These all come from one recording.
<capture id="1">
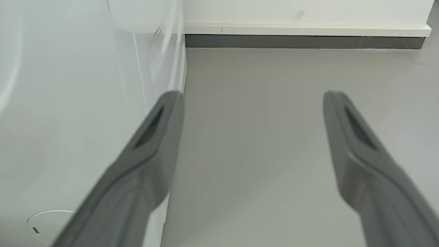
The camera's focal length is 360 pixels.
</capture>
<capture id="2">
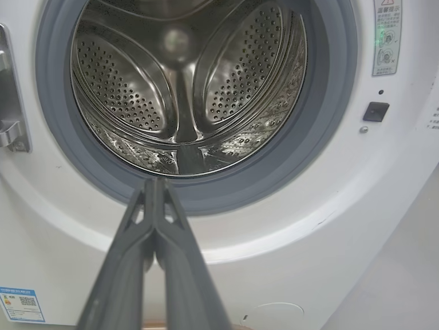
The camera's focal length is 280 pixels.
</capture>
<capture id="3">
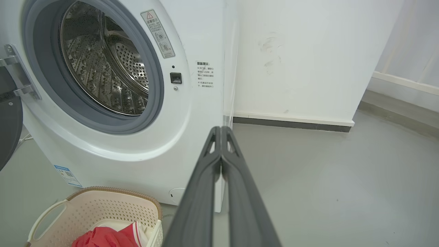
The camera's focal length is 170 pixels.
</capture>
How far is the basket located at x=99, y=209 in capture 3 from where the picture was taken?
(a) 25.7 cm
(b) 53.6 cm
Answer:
b
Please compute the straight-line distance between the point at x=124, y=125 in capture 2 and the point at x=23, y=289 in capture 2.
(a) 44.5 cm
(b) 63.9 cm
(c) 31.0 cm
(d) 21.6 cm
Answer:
a
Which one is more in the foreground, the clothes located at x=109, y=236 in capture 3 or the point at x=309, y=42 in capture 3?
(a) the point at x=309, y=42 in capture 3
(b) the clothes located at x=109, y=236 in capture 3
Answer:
b
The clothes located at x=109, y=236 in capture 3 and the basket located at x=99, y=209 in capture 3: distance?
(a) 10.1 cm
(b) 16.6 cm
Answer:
b
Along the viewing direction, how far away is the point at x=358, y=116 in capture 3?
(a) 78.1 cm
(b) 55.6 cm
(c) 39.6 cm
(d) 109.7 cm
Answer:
d
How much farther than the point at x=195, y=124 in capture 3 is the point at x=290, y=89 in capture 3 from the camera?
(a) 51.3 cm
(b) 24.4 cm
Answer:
a
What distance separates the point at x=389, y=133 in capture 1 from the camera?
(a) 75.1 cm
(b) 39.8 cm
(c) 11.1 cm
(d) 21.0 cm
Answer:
a
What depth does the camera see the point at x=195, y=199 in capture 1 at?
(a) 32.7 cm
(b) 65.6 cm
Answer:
b
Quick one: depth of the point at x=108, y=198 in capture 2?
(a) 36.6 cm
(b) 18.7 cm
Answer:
a
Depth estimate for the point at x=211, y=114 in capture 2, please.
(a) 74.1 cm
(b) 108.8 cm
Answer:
a
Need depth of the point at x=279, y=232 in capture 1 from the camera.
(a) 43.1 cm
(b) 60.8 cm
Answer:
b
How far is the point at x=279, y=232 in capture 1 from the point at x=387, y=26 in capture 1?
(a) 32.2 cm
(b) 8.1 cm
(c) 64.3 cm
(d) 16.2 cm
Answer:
c
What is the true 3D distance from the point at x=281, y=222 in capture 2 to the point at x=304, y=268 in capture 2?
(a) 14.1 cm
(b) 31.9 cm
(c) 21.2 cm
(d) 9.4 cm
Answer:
d
